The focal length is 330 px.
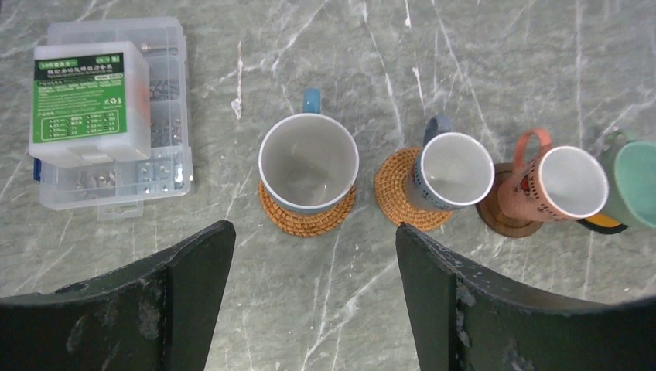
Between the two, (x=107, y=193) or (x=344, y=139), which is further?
(x=107, y=193)

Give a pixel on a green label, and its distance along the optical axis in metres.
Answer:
[100, 116], 0.289 metres

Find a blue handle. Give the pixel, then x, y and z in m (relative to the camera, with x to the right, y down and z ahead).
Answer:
(312, 101), at (-0.013, -0.077, 0.299)

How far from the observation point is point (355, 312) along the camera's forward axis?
35.2cm

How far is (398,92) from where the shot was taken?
418 millimetres

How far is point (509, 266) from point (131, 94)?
42.9 centimetres

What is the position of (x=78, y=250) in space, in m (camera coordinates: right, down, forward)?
(-0.258, 0.065, 0.342)

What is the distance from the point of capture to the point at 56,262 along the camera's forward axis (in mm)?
338

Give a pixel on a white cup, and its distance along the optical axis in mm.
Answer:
(453, 170), 339 mm

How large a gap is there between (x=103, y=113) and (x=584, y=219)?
0.529 meters

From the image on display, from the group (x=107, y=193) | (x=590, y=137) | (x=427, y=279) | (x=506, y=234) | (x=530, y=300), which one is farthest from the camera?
(x=590, y=137)

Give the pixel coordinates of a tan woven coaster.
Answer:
[308, 219]

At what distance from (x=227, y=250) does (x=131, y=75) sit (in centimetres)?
24.9

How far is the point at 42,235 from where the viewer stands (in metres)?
0.343

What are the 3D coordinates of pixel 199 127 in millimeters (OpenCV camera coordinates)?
(-148, -70, 385)

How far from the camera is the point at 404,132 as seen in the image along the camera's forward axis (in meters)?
0.406

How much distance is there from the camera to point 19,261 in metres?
0.335

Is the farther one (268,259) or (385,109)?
(385,109)

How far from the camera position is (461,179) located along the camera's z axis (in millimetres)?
332

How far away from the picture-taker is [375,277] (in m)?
0.362

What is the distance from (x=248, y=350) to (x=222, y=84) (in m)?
0.299
